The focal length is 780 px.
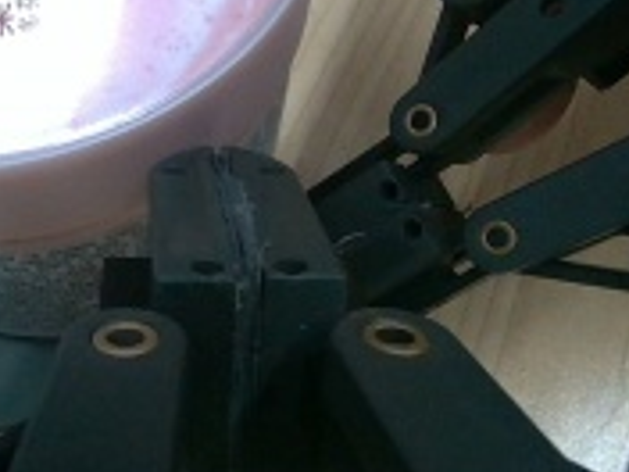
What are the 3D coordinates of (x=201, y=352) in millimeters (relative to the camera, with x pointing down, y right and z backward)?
(11, -11, -76)

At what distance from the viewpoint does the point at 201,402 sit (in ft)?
0.255

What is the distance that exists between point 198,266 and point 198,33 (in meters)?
0.034

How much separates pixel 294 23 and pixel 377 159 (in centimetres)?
3.6

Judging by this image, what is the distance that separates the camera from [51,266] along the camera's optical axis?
0.099 meters

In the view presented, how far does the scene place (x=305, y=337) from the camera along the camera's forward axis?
0.078 meters

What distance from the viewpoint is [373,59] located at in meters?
0.184

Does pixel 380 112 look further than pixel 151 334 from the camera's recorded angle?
Yes

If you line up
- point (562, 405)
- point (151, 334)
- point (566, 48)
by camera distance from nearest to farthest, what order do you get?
point (151, 334) < point (566, 48) < point (562, 405)

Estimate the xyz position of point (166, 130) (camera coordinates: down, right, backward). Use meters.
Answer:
(-0.012, -0.017, -0.088)

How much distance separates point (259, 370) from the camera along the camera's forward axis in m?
0.078

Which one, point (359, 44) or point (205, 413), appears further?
point (359, 44)

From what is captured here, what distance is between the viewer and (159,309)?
7.5 centimetres

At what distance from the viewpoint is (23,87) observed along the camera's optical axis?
0.090m

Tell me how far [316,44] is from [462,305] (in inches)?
2.67

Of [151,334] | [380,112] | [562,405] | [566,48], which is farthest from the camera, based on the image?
[380,112]

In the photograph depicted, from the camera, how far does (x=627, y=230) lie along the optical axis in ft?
0.379

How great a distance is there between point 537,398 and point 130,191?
98 millimetres

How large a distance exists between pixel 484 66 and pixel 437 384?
0.065 m

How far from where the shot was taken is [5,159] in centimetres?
8.6

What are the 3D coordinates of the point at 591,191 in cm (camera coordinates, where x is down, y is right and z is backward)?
(-0.6, 3.6, -11.4)

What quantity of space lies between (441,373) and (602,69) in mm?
83

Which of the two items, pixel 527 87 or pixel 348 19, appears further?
pixel 348 19
